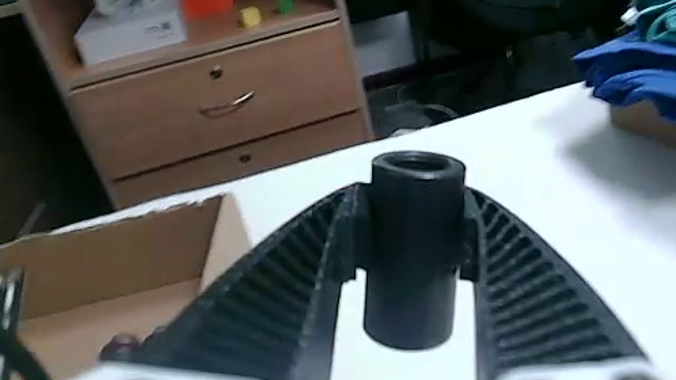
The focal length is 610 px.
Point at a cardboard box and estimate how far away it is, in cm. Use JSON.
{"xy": [105, 281], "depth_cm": 33.4}
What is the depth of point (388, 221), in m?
0.126
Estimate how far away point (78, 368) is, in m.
0.303
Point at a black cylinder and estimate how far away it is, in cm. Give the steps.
Location: (416, 190)
Opposite edges: (369, 249), (460, 252)
Apparent size = sqrt((460 - 369)^2 + (252 - 249)^2) = 91 px
Real size ≈ 1.9 cm
Depth = focal length * real size / apparent size = 610 * 1.9 / 91 = 12.7 cm
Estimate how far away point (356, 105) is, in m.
1.037
